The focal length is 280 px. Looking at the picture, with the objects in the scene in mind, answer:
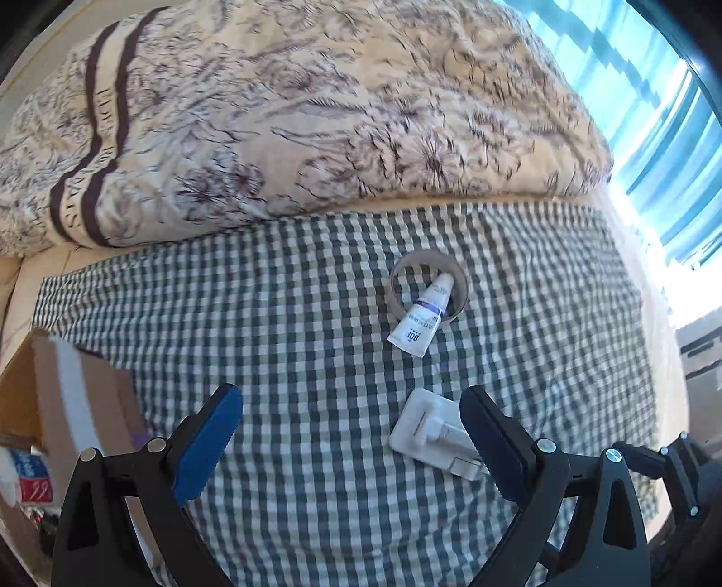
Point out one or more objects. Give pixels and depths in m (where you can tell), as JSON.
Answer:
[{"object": "floral quilt", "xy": [294, 103], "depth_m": 0.281}, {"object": "green checked cloth", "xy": [294, 316], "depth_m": 0.266}, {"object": "purple band", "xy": [428, 306]}, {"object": "window", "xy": [656, 113]}, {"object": "white plastic holder", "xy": [429, 427], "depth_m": 0.208}, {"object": "cardboard tape ring", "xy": [457, 276]}]

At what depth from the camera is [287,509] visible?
7.30 inches

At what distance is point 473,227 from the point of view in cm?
30.5

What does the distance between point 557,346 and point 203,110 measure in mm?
558

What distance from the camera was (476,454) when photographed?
0.203m

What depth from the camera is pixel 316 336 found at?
25.9cm

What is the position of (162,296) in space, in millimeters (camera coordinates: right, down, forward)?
(-232, 0, 269)

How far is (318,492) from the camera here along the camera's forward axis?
0.642 feet

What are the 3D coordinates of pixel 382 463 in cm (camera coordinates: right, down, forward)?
(2.0, 14.7, 21.1)

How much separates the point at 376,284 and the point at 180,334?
0.709 feet

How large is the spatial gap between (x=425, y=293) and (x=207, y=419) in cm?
21.7

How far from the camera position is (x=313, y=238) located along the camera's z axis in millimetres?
298

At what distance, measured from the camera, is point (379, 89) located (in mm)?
299

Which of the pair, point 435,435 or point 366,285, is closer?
point 435,435

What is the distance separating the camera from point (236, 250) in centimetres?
29.4

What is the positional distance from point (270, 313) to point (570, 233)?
1.334ft

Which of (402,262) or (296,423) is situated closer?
(296,423)
